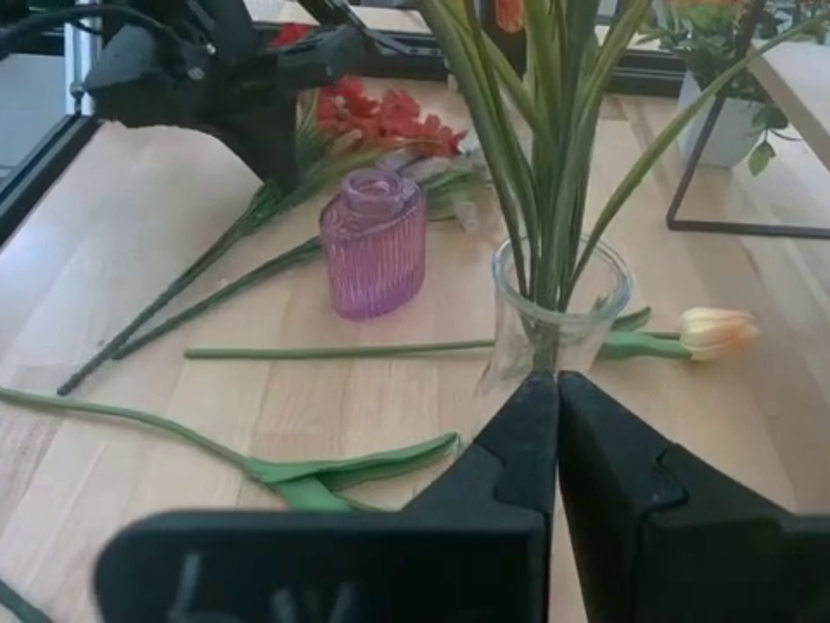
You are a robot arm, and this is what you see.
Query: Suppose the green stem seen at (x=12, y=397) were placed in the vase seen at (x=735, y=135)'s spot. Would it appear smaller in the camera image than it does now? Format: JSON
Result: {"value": "yes"}
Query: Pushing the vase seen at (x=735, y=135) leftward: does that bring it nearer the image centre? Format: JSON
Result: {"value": "yes"}
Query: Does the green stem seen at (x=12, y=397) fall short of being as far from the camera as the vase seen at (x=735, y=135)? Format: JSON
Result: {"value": "yes"}
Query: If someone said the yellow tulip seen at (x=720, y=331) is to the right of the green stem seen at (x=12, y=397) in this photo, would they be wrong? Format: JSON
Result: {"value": "no"}
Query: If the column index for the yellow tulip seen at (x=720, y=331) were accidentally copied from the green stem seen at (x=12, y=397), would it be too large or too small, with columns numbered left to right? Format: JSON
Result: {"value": "too small"}
